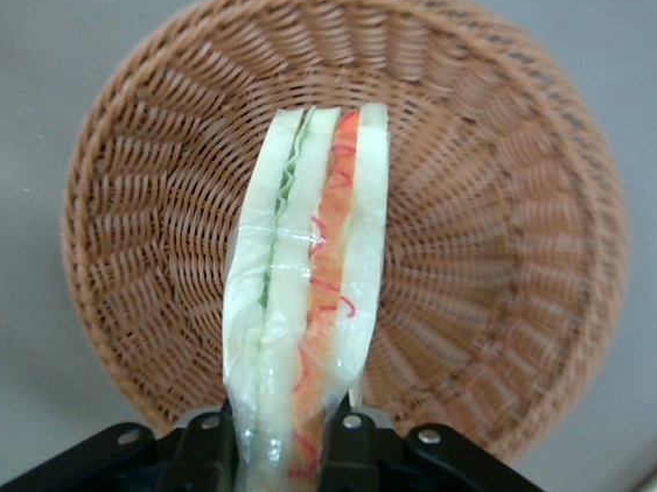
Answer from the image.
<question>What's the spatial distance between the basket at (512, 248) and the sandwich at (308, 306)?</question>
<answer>around 166 mm</answer>
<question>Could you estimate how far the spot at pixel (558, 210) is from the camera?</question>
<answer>around 227 mm</answer>
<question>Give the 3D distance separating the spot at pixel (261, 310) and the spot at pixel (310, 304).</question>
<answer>around 15 mm</answer>
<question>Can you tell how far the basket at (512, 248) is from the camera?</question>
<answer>around 260 mm</answer>
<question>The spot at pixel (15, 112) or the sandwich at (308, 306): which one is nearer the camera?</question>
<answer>the sandwich at (308, 306)</answer>
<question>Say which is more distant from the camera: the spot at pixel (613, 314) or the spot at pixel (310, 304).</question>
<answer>the spot at pixel (613, 314)</answer>
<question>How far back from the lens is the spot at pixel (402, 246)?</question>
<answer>around 269 mm</answer>
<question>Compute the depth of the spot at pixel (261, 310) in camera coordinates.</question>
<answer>around 137 mm</answer>
